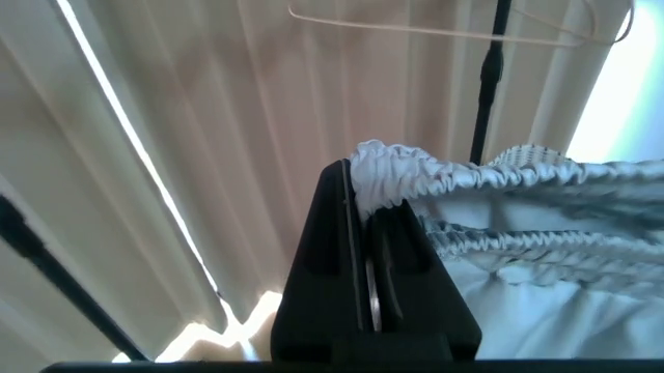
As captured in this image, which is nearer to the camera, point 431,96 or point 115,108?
point 115,108

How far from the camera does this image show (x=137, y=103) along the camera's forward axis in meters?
0.675

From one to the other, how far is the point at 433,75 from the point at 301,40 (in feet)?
1.247

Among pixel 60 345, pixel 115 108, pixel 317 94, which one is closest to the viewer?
pixel 115 108

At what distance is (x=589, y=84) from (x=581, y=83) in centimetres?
4.2

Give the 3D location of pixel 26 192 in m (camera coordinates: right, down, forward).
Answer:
(-0.628, 0.008, 0.693)

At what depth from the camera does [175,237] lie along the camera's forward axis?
89.8 centimetres

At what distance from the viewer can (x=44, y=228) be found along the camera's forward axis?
75.3 cm

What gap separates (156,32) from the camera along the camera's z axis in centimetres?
61.8

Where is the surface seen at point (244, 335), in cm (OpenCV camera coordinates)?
(-27.6, 49.1, 111.0)

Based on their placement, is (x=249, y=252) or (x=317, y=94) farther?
(x=249, y=252)

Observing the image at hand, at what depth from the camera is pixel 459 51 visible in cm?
86.9

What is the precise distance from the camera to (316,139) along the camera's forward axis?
0.878 meters

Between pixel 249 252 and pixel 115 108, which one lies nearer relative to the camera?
pixel 115 108

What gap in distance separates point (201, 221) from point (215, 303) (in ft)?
1.135

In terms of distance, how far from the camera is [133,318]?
3.298 feet

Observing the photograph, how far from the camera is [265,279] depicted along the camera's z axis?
1.122 metres

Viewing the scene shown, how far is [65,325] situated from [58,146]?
58.7 cm

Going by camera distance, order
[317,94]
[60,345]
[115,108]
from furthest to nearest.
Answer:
[60,345] → [317,94] → [115,108]

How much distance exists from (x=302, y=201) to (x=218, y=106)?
0.371m

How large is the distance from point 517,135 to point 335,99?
715 millimetres

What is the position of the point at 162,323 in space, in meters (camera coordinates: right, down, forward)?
(-0.526, 0.435, 1.062)

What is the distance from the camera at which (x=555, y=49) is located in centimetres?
98.7
